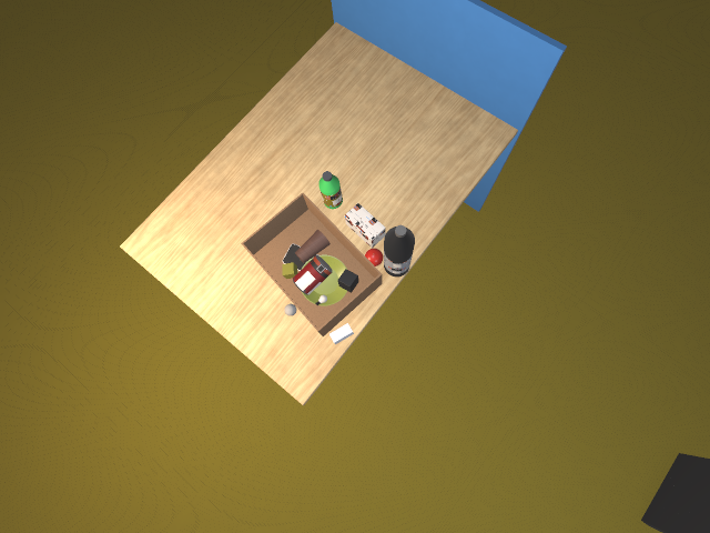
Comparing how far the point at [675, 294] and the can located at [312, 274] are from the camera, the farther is the point at [675, 294].
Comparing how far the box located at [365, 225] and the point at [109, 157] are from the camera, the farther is the point at [109, 157].
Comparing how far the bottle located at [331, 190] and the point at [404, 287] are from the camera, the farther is the point at [404, 287].
